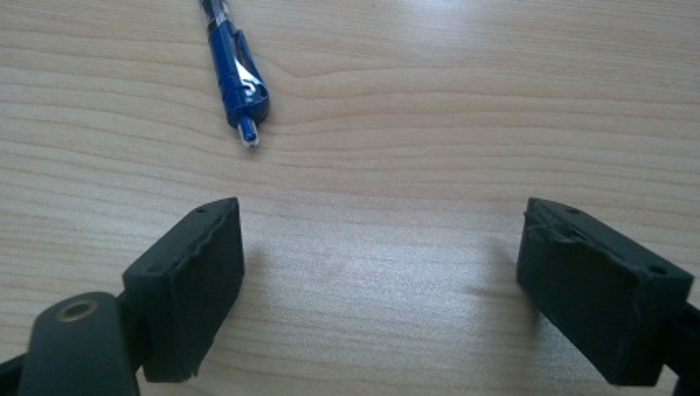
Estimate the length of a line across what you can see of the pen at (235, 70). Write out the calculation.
Real size ≈ 1.5 cm
Edges: (217, 75), (255, 65)
Size in the image = √((255 − 217)² + (75 − 65)²) = 39 px
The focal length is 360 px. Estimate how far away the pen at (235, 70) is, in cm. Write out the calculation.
Depth = focal length × real size ÷ size in the image = 360 × 1.5 ÷ 39 = 13.8 cm
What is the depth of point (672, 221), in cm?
11.2
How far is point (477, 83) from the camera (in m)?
0.139
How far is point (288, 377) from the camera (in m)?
0.092
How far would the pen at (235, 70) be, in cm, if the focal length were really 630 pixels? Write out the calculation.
Depth = focal length × real size ÷ size in the image = 630 × 1.5 ÷ 39 = 24.2 cm
